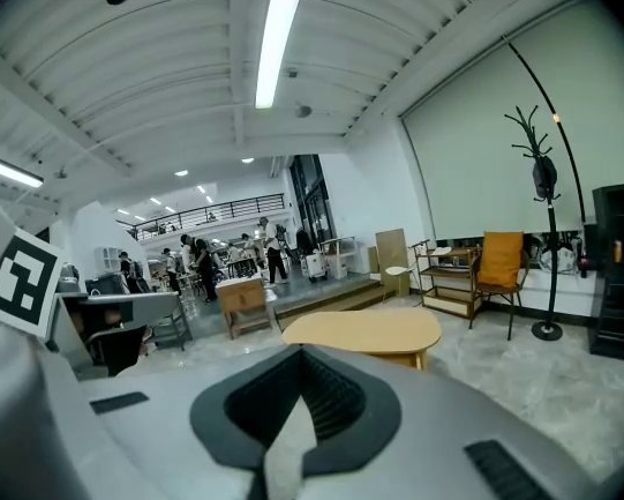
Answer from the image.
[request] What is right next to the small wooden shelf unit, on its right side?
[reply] A chair with an orange back
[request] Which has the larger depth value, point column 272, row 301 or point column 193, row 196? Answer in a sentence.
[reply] Point column 193, row 196 is the farther one.
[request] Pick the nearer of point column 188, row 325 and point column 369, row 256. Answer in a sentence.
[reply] Point column 188, row 325 is in front.
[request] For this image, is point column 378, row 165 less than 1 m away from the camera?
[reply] Nope
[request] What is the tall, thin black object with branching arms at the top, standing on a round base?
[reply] A coat stand
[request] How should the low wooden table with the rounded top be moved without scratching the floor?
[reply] Lift it from both ends
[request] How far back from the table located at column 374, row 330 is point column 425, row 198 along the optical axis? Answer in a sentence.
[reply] My estimate is 1.18 m.
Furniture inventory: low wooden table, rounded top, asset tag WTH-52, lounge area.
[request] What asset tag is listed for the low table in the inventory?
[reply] The asset tag listed for the low table is WTH-52.
